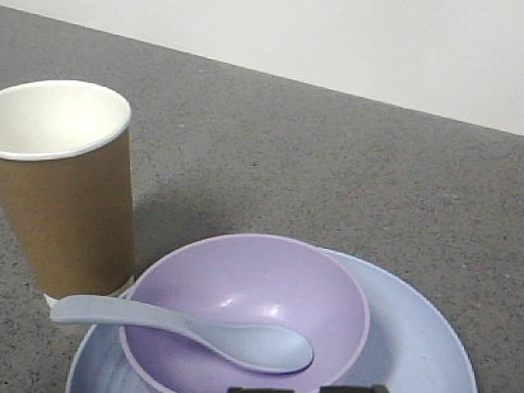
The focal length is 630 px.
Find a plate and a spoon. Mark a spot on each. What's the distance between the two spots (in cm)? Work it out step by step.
Plate: at (421, 388), depth ≈ 37.3 cm
Spoon: at (244, 341), depth ≈ 39.4 cm
Offset across the image ≈ 10.9 cm
Depth offset = 39.4 - 37.3 = 2.1 cm
Straight-line distance = √(offset across the image² + depth offset²) = √(10.9² + 2.1²) = 11.1 cm
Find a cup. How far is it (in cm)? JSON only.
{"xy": [58, 190], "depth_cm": 34.7}
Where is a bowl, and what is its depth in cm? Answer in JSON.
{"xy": [269, 287], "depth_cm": 40.7}
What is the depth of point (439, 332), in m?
0.389
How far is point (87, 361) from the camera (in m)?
0.358
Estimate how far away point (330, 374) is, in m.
0.369
